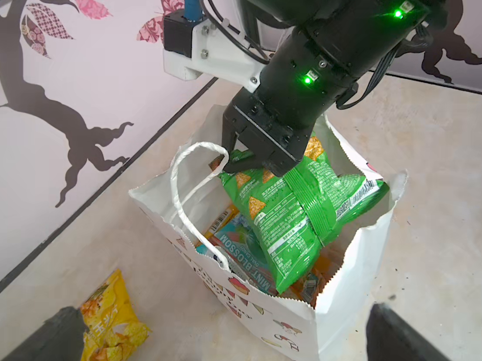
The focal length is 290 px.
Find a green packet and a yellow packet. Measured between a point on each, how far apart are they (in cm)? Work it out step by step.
Green packet: at (299, 207), depth ≈ 24.5 cm
Yellow packet: at (116, 334), depth ≈ 44.3 cm
Difference in the image plane ≈ 30.9 cm
Depth difference = 44.3 − 24.5 = 19.8 cm
Straight-line distance = √(difference in the image plane² + depth difference²) = √(30.9² + 19.8²) = 36.7 cm
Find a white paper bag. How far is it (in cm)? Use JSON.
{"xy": [307, 332], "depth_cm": 23.0}
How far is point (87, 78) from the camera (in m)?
0.644
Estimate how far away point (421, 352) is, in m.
0.068
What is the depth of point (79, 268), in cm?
57.9
